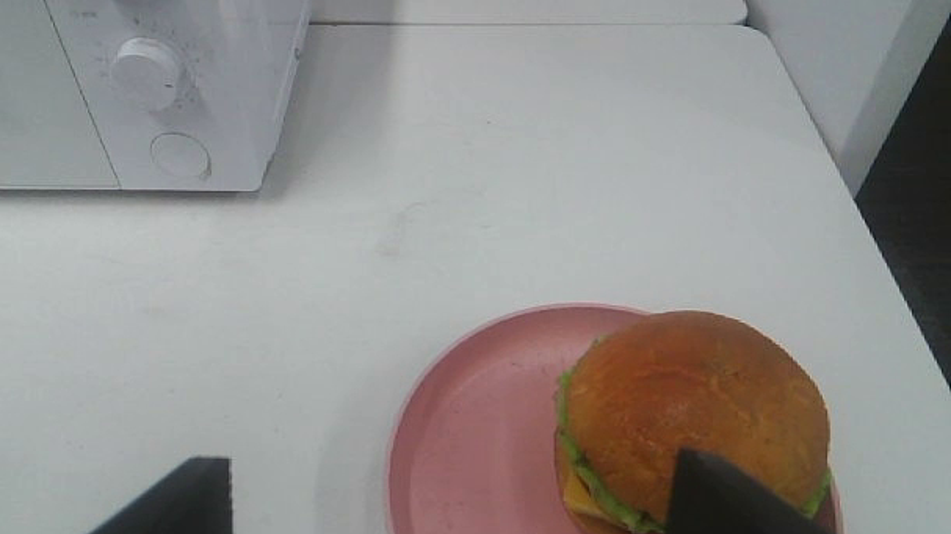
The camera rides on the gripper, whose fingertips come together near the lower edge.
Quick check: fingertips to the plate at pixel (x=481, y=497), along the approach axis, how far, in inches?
approx. 8.7 in

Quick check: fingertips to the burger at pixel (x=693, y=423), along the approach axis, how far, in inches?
approx. 6.3 in

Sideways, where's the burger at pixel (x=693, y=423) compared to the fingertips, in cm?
right 9.6 cm

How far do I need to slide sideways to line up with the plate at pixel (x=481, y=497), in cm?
right 2.0 cm

